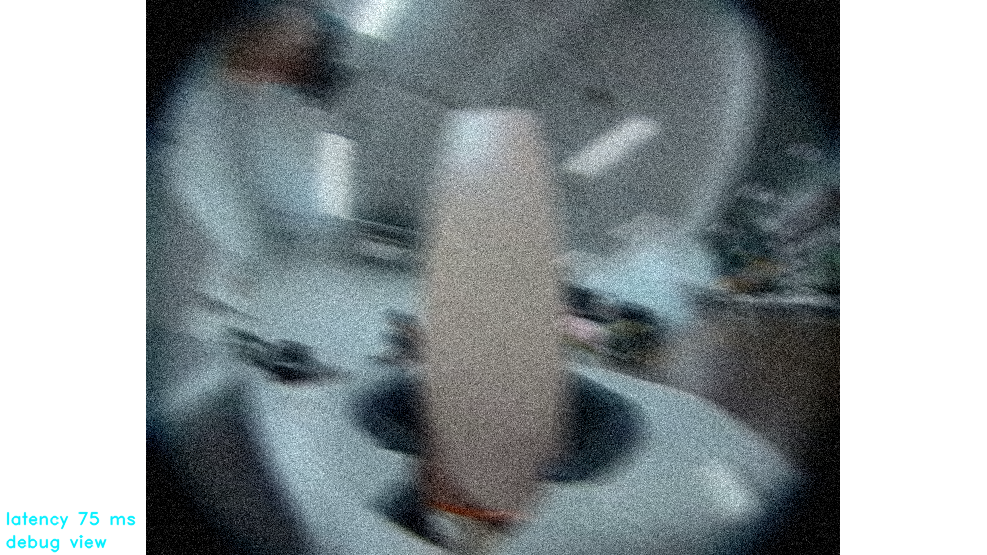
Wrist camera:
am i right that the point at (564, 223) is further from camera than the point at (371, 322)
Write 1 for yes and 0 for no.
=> 1
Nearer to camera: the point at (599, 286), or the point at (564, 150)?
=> Closer: the point at (564, 150)
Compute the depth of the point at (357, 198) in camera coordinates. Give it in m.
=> About 2.32 m from the camera.
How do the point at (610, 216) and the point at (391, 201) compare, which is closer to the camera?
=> The point at (391, 201) is in front.
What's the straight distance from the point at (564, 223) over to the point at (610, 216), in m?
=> I get 1.49 m.
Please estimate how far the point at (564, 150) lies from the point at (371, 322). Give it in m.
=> It's about 4.76 m.
